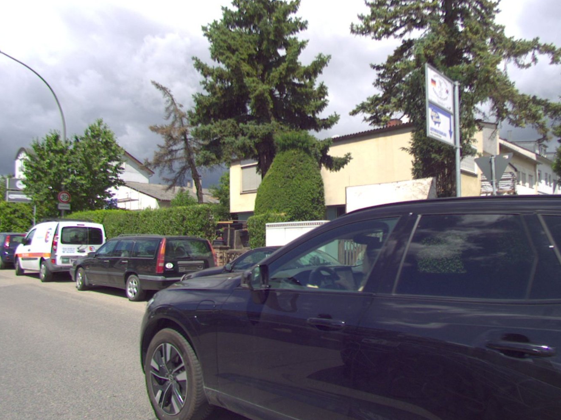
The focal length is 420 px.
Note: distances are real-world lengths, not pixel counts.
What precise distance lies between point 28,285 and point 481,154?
1249 centimetres

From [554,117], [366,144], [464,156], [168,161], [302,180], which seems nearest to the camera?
[464,156]

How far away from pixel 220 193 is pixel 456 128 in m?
24.2

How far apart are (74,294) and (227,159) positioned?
6679mm

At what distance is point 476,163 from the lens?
9.41 m

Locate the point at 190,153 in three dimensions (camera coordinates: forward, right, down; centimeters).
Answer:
(1799, -373, -227)

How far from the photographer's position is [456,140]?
862 cm

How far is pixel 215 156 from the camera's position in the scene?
601 inches

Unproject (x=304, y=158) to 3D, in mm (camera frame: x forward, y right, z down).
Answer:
(12337, 717, -1464)

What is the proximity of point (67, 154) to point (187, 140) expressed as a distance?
8841mm

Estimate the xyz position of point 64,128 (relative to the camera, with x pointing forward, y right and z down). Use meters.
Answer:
(23.13, -11.25, -4.11)

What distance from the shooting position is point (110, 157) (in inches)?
905

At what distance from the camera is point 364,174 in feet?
67.8

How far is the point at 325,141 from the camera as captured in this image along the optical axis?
1556 centimetres

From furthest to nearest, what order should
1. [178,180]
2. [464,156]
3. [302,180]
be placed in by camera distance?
[178,180], [302,180], [464,156]

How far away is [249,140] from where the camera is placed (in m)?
14.5

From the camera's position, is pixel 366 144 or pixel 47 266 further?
pixel 366 144

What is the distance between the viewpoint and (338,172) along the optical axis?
16621 mm

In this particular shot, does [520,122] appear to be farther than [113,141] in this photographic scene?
No

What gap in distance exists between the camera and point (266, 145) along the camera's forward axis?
53.2 ft

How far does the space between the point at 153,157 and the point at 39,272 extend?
5.74m

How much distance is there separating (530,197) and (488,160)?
8365 millimetres

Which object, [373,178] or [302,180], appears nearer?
[302,180]
